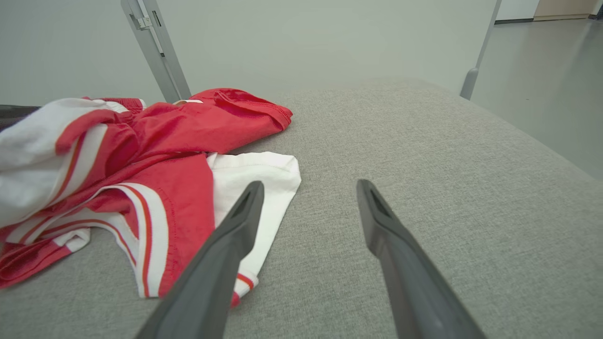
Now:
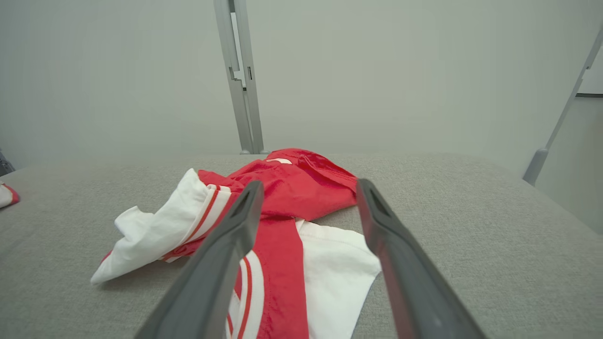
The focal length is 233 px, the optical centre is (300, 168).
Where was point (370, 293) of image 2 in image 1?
[290, 208]
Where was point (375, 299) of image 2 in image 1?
[295, 212]
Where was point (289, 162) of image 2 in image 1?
[200, 102]
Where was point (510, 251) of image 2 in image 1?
[428, 146]
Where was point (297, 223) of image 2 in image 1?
[209, 158]
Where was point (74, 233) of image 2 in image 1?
out of view
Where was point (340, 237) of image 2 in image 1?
[255, 160]
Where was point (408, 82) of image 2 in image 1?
[336, 9]
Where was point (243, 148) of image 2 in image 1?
hidden
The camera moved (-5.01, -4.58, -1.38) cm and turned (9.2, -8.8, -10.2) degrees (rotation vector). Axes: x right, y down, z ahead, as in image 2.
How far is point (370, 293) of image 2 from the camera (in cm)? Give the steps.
Same point in image 1: (290, 208)
Lens distortion: small
With the camera's turn undone = (290, 208) rotated by (-9.2, 8.8, 10.2) degrees = (315, 249)
Disparity in x = 315 − 370 = -55 px
Pixels from centre = 315 − 300 = 15 px
Depth = (focal length × move right − pixels from centre × move ahead) / disparity = (233 × (-5.01) − 15 × (-1.38)) / (-55) = (-1167.33 − (-20.7)) / (-55) = -1146.63 / (-55) = 20.8 cm
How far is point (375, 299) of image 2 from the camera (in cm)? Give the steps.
Same point in image 1: (295, 212)
Lens distortion: small
With the camera's turn undone = (295, 212) rotated by (-9.2, 8.8, 10.2) degrees = (320, 254)
Disparity in x = 320 − 375 = -55 px
Pixels from centre = 320 − 300 = 20 px
Depth = (focal length × move right − pixels from centre × move ahead) / disparity = (233 × (-5.01) − 20 × (-1.38)) / (-55) = (-1167.33 − (-27.6)) / (-55) = -1139.73 / (-55) = 20.7 cm
